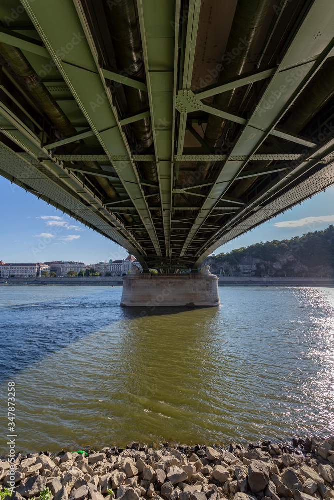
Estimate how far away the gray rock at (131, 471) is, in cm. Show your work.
Endpoints: (128, 462), (128, 478)
Physical size ≈ 26.2 cm
Size in pixels = 478 − 462 = 16 px
Focal length ≈ 220 px
Distance from the camera = focal length × physical size ÷ size in pixels = 220 × 26.2 ÷ 16 = 360.2 cm
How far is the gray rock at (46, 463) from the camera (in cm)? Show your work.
Endpoints: (37, 456), (51, 470)
Physical size ≈ 33.4 cm
Size in pixels = √((51 − 37)² + (470 − 456)²) = 20 px
Distance from the camera = focal length × physical size ÷ size in pixels = 220 × 33.4 ÷ 20 = 367.4 cm
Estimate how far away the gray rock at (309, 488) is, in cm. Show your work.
Endpoints: (312, 479), (304, 493)
Physical size ≈ 22.9 cm
Size in pixels = √((312 − 304)² + (493 − 479)²) = 16 px
Distance from the camera = focal length × physical size ÷ size in pixels = 220 × 22.9 ÷ 16 = 314.9 cm
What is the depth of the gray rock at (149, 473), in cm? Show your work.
Endpoints: (149, 465), (149, 482)
Physical size ≈ 25.9 cm
Size in pixels = 482 − 465 = 17 px
Distance from the camera = focal length × physical size ÷ size in pixels = 220 × 25.9 ÷ 17 = 335.2 cm
